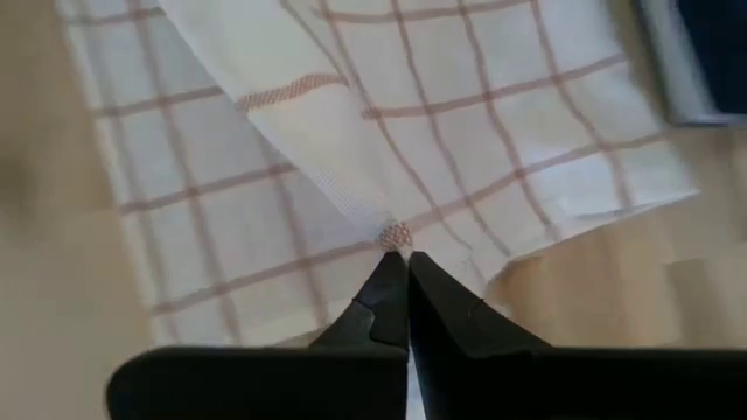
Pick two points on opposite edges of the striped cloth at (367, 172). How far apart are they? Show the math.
Real size ~ 40.2 cm
Opposite edges: (109, 172), (685, 172)
Apparent size = 685 - 109 = 576 px
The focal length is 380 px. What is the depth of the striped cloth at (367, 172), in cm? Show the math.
Distance = focal length * real size / apparent size = 380 * 40.2 / 576 = 26.5 cm
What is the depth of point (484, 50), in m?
0.274
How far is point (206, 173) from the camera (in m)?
0.243
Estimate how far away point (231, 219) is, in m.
0.241
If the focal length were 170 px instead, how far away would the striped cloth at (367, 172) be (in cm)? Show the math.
Distance = focal length * real size / apparent size = 170 * 40.2 / 576 = 11.9 cm
